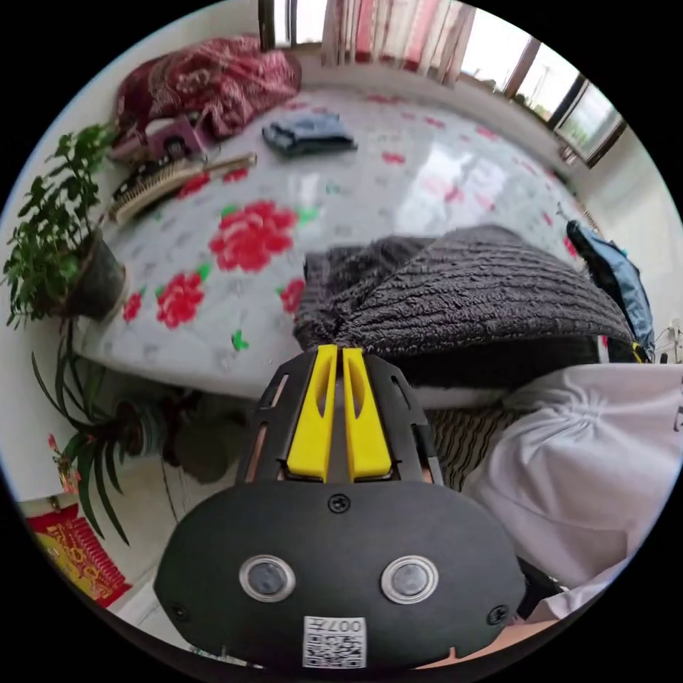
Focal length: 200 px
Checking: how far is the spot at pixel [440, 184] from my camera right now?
38.4 cm.
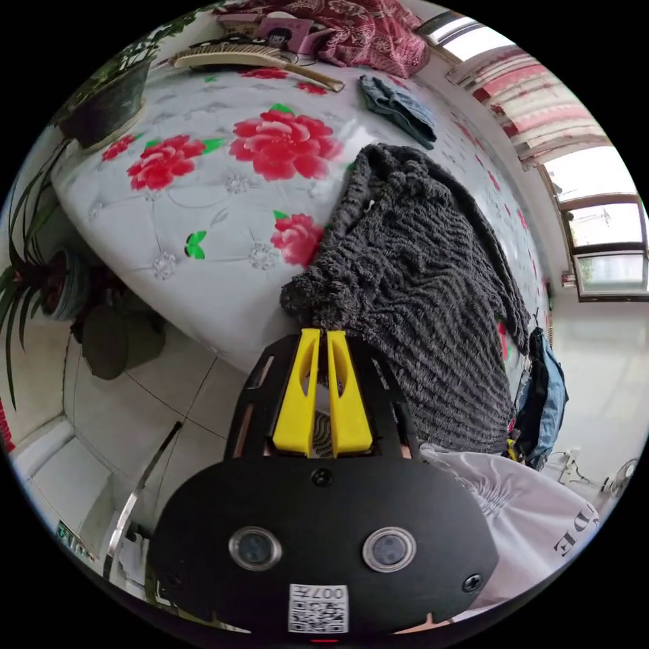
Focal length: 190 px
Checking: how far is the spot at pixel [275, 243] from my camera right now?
18.4 cm.
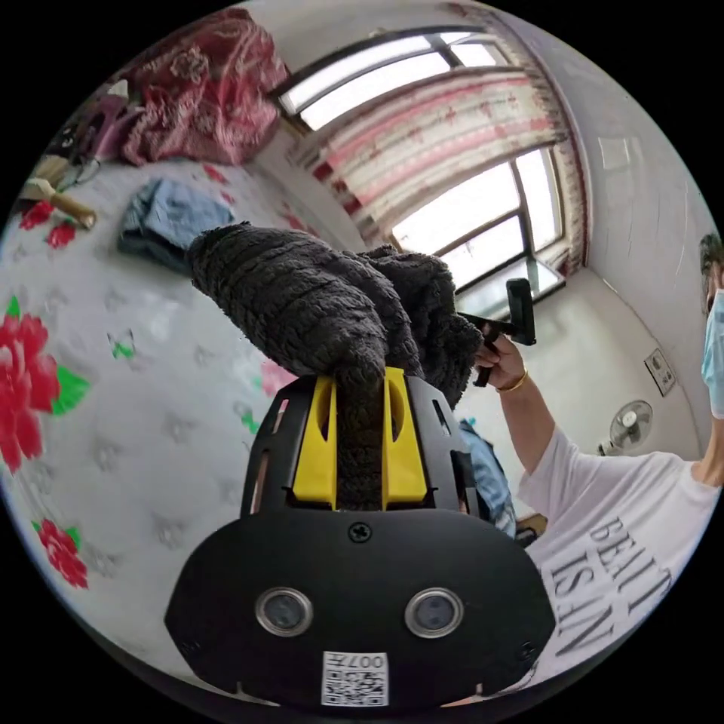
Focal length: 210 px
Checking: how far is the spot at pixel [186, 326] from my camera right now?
23.1 cm.
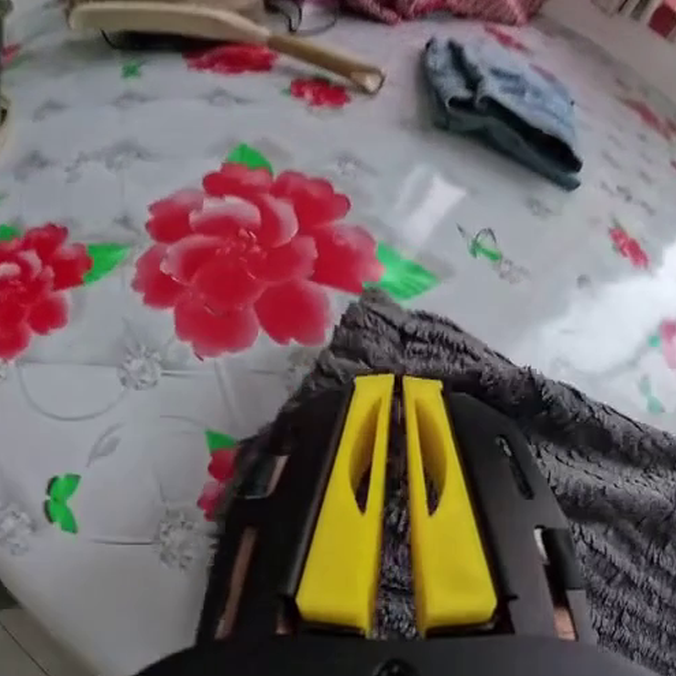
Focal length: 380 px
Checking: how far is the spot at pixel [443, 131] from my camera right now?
39.2 cm.
